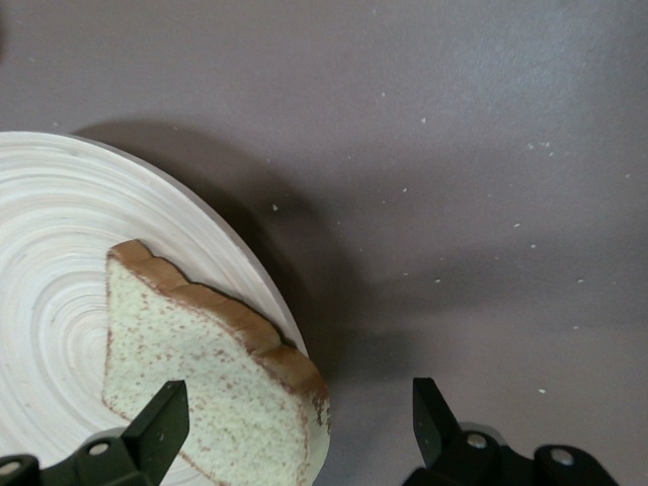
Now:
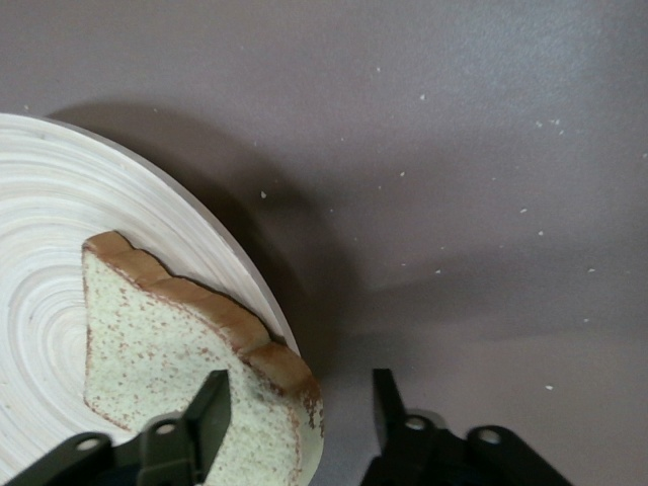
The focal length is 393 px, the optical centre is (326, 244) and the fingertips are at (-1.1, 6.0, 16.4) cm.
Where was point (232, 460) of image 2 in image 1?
[243, 455]
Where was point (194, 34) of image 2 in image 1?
[213, 60]
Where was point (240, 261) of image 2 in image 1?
[254, 269]
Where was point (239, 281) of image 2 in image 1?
[253, 288]
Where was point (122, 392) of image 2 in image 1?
[139, 391]
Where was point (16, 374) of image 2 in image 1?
[37, 374]
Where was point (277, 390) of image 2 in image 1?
[288, 389]
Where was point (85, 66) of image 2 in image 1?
[111, 88]
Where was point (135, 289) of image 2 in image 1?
[156, 294]
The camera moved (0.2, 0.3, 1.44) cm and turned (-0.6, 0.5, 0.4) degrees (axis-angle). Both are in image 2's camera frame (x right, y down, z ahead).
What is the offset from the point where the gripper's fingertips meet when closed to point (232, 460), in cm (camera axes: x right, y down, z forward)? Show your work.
Same point in image 1: (243, 455)
Lens distortion: small
Without the rotation = (243, 455) rotated by (0.6, -0.5, -0.4) degrees = (241, 451)
Parallax in x = 241 - 232 = 9 px, too small to triangulate
Depth by eye ~ 19.0 cm
Right of the camera = (x - centre x) * depth / focal length = (232 - 326) * 19.0 / 393 = -4.5 cm
Down from the camera = (y - centre y) * depth / focal length = (460 - 244) * 19.0 / 393 = 10.4 cm
From the fingertips = (right, down, depth) - fingertips = (-4.5, 10.4, 19.0) - (-1.1, 6.0, 16.4) = (-3.4, 4.4, 2.6) cm
Between the fingers? no
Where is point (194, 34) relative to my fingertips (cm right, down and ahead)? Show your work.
Same point in image 1: (213, 60)
Lens distortion: small
Without the rotation = (213, 60) rotated by (0.6, -0.5, -0.4) degrees = (207, 55)
Parallax in y = 55 - 34 = 21 px
Pixels from centre = 55 - 244 = -189 px
Depth = (focal length * move down - pixels from centre * move ahead) / parallax = (393 * 0.3 - (-189) * 1.44) / 21 = (117.9 - (-272.16)) / 21 = 390.06 / 21 = 18.6 cm
Right of the camera = (x - centre x) * depth / focal length = (194 - 326) * 18.6 / 393 = -6.2 cm
Down from the camera = (y - centre y) * depth / focal length = (34 - 244) * 18.6 / 393 = -9.9 cm
From the fingertips = (right, down, depth) - fingertips = (-6.2, -9.9, 18.6) - (-1.1, 6.0, 16.4) = (-5.1, -15.9, 2.2) cm
Between the fingers? no
